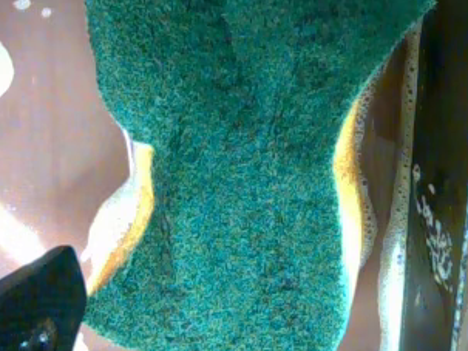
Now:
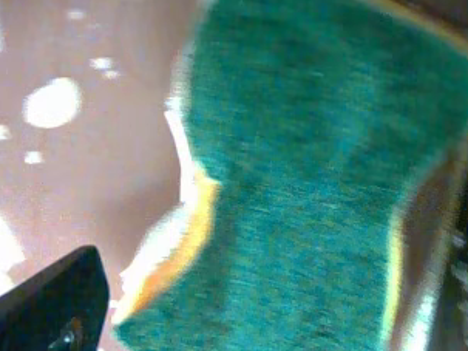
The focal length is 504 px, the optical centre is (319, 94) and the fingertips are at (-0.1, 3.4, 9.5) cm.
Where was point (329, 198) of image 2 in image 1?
[264, 146]
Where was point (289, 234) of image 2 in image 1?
[230, 189]
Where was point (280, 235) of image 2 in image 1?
[220, 192]
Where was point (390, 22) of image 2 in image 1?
out of view
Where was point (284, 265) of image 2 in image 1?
[231, 221]
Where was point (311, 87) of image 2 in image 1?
[221, 29]
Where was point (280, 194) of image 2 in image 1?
[212, 148]
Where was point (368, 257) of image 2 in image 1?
[315, 202]
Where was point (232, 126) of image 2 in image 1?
[145, 82]
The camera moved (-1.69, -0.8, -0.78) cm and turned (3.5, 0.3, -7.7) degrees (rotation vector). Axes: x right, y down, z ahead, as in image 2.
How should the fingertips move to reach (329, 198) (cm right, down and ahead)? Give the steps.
Match in image 1: (264, 146)
Lens distortion: small
With the camera's turn undone = (264, 146) rotated by (-3.5, -0.3, 7.7) degrees = (252, 169)
Parallax in x = 252 − 329 = -77 px
Pixels from centre = 252 − 319 = -67 px
Depth = (focal length × move right − pixels from centre × move ahead) ÷ parallax = (504 × (-1.69) − (-67) × (-0.78)) ÷ (-77) = (-851.76 − 52.26) ÷ (-77) = -904.02 ÷ (-77) = 11.7 cm
Right of the camera = (x − centre x) × depth ÷ focal length = (329 − 319) × 11.7 ÷ 504 = 0.2 cm
Down from the camera = (y − centre y) × depth ÷ focal length = (198 − 94) × 11.7 ÷ 504 = 2.4 cm
Offset = (right, down, depth) − fingertips = (0.2, 2.4, 11.7) − (-0.1, 3.4, 9.5) = (0.3, -1.0, 2.2) cm
Between the fingers? no
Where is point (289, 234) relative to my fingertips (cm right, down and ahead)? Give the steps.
Match in image 1: (230, 189)
Lens distortion: small
With the camera's turn undone = (230, 189) rotated by (-3.5, -0.3, 7.7) degrees = (212, 208)
Parallax in x = 212 − 289 = -77 px
Pixels from centre = 212 − 319 = -107 px
Depth = (focal length × move right − pixels from centre × move ahead) ÷ parallax = (504 × (-1.69) − (-107) × (-0.78)) ÷ (-77) = (-851.76 − 83.46) ÷ (-77) = -935.22 ÷ (-77) = 12.1 cm
Right of the camera = (x − centre x) × depth ÷ focal length = (289 − 319) × 12.1 ÷ 504 = -0.7 cm
Down from the camera = (y − centre y) × depth ÷ focal length = (234 − 94) × 12.1 ÷ 504 = 3.4 cm
Offset = (right, down, depth) − fingertips = (-0.7, 3.4, 12.1) − (-0.1, 3.4, 9.5) = (-0.6, 0.0, 2.6) cm
Between the fingers? no
